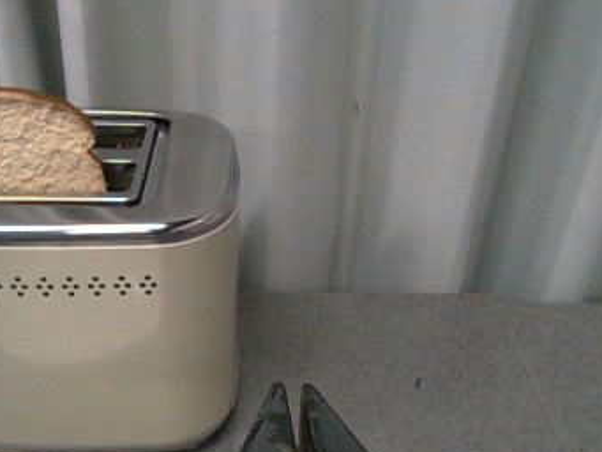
camera to the toaster seen at (22, 316) distance pls
A rough figure will do.
36 cm
Along the viewing direction, how far away is the gray counter seen at (567, 431)? A rough figure will do.
49 cm
Give the depth of the point at (75, 286) relative to the camera. A rough figure will do.
35 cm
How far is the point at (332, 271) from where the picture was taken? A rough figure will do.
65 cm
